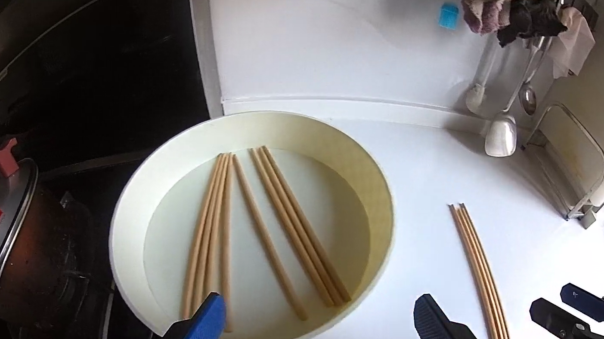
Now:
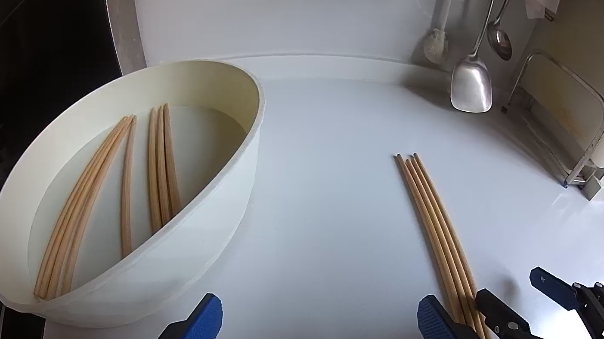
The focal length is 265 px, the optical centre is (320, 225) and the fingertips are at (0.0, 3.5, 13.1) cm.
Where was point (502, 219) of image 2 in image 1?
[520, 254]
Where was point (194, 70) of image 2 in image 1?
[294, 123]
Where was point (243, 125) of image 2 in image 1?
[345, 177]
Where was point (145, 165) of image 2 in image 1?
[269, 200]
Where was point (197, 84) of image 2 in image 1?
[296, 135]
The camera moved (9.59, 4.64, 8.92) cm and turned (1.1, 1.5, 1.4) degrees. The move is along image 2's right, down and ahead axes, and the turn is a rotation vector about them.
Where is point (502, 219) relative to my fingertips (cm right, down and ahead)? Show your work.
Match in image 1: (520, 254)
Lens distortion: too large to triangulate
Estimated depth ≈ 22.8 cm
Right of the camera ≈ 18.9 cm
Down from the camera ≈ -0.7 cm
From the fingertips = (right, down, depth) - fingertips = (18.9, -0.7, 22.8) - (0.0, 3.5, 13.1) = (18.9, -4.2, 9.7) cm
Between the fingers? no
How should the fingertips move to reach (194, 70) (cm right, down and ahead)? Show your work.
Match in image 1: (294, 123)
Lens distortion: too large to triangulate
Estimated depth ≈ 22.7 cm
Right of the camera ≈ -13.6 cm
Down from the camera ≈ -16.8 cm
From the fingertips = (right, down, depth) - fingertips = (-13.6, -16.8, 22.7) - (0.0, 3.5, 13.1) = (-13.6, -20.3, 9.6) cm
Between the fingers? no
